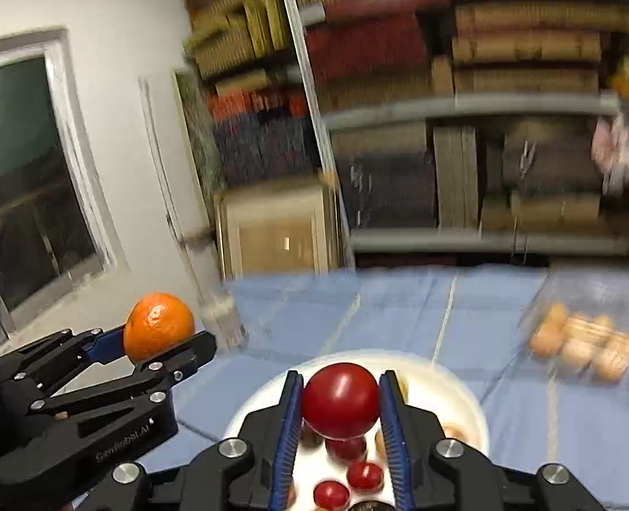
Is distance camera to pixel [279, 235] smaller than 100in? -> Yes.
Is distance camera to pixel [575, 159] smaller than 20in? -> No.
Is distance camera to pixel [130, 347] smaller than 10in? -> Yes.
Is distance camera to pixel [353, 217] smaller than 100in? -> Yes.
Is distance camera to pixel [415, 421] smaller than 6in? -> Yes.
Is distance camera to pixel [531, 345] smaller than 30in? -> Yes.
